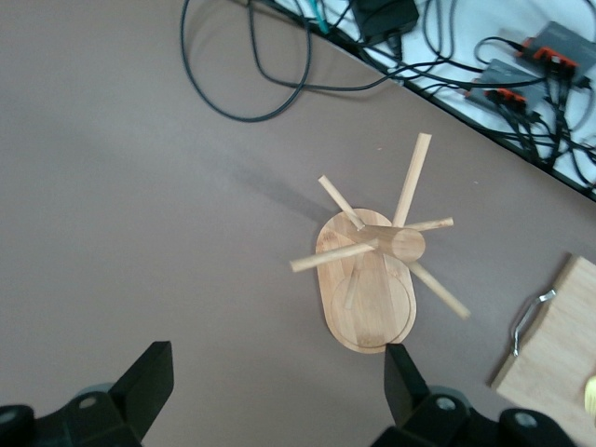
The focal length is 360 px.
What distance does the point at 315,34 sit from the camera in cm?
54.2

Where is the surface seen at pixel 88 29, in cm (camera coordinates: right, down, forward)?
(-32.0, -29.9, 54.0)

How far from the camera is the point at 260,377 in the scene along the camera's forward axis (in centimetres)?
55.2

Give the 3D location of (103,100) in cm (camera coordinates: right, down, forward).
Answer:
(-29.8, -19.3, 54.2)

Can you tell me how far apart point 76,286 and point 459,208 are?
59.6 centimetres

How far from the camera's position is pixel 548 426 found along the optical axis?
0.093 meters

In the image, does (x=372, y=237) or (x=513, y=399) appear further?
(x=513, y=399)

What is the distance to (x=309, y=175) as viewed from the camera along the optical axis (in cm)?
54.6

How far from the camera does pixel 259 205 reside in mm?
546

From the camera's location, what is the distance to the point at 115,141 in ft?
1.782

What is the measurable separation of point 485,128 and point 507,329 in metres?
0.310

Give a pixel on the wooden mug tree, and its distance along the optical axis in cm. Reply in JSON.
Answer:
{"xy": [368, 290], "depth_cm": 54.1}

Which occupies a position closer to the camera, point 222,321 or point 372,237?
point 372,237

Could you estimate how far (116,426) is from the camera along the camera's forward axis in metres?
0.092

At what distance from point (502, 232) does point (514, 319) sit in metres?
0.136

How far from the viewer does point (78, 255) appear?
54.7 centimetres

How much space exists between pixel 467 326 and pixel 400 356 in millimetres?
482
